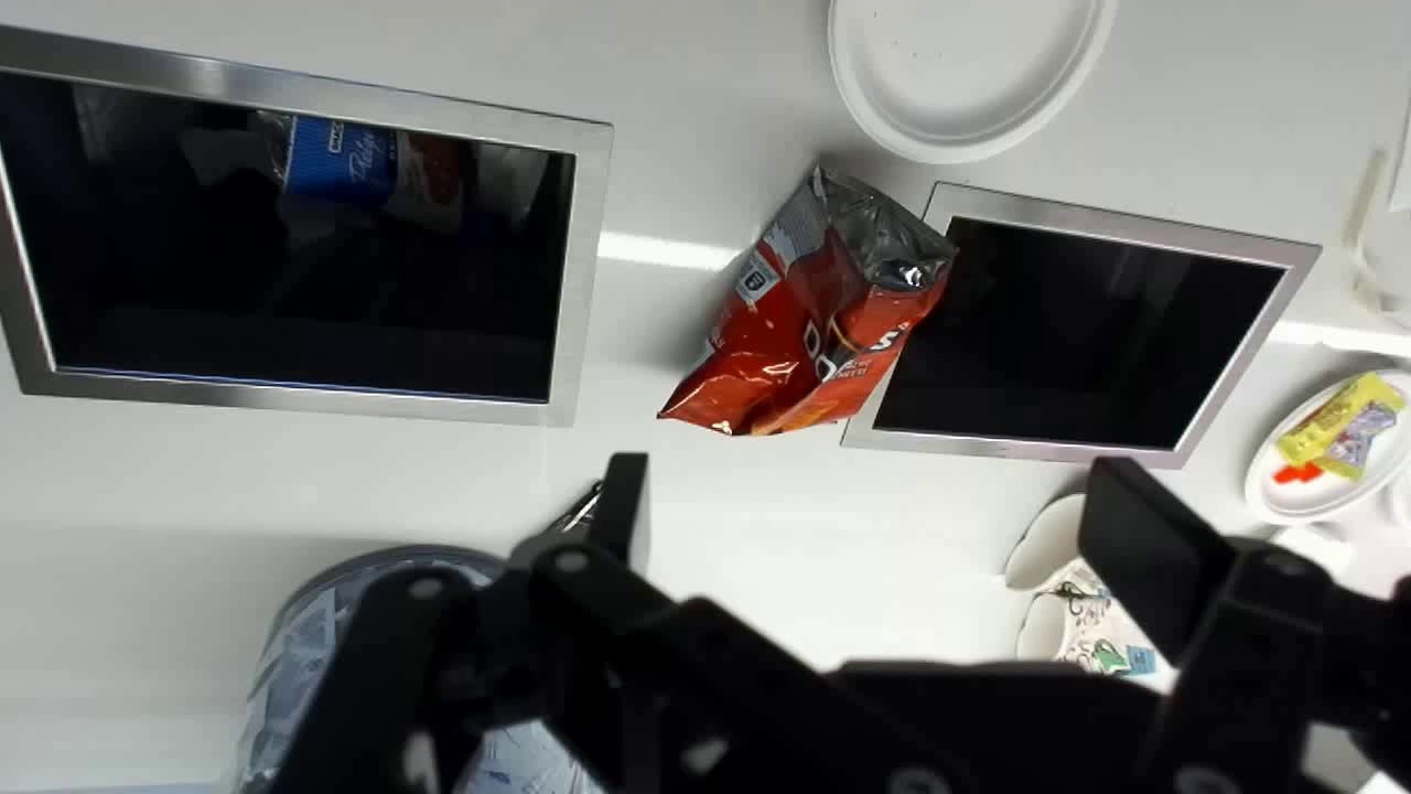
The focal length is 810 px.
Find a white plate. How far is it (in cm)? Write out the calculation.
Location: (957, 70)
Endpoints: (837, 81), (1081, 81)
Size in the image = 1081 - 837 = 244 px
True size ~ 13.1 cm
Distance = focal length * true size / size in the image = 810 * 13.1 / 244 = 43.5 cm
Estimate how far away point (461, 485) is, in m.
0.519
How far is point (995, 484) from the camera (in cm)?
60.3
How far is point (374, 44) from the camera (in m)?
0.373
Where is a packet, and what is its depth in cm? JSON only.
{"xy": [844, 268], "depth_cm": 39.3}
